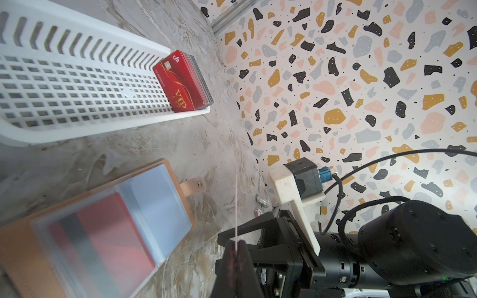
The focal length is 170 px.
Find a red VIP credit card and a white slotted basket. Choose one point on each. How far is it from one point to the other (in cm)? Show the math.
Red VIP credit card: pixel (178, 72), depth ≈ 27.4 cm
White slotted basket: pixel (80, 86), depth ≈ 17.4 cm
Offset across the image ≈ 8.9 cm
Depth offset = 27.4 - 17.4 = 10.0 cm
Distance = sqrt(offset across the image^2 + depth offset^2) = sqrt(8.9^2 + 10.0^2) = 13.4 cm
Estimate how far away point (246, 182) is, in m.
0.478
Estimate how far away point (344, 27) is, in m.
0.541
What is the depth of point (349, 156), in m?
0.592
